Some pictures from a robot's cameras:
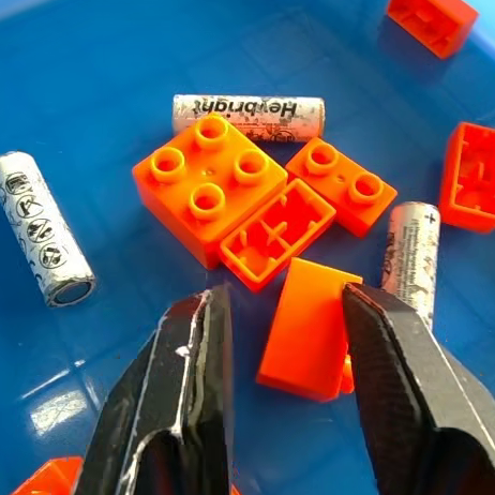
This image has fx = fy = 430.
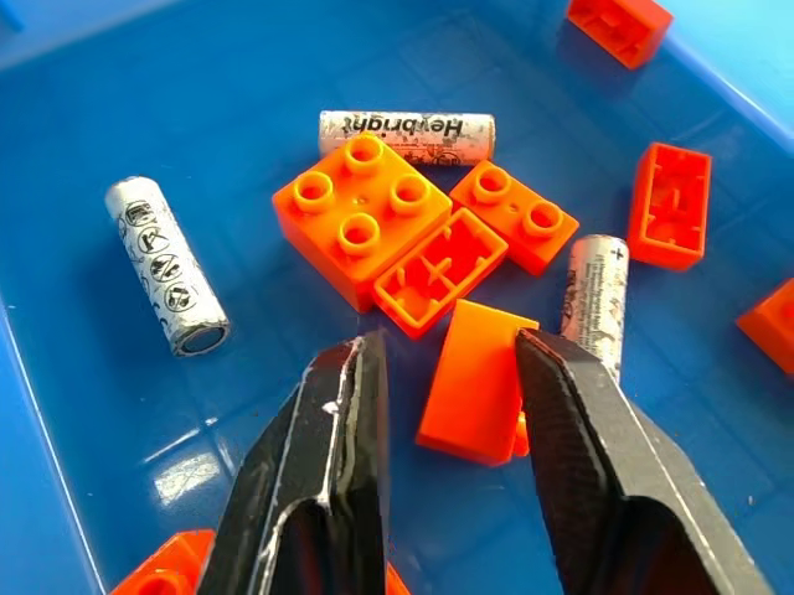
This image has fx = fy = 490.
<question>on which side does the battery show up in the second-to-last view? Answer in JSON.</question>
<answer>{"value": "left"}</answer>
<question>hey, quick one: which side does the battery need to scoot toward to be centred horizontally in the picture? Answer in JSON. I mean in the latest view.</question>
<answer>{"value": "right"}</answer>
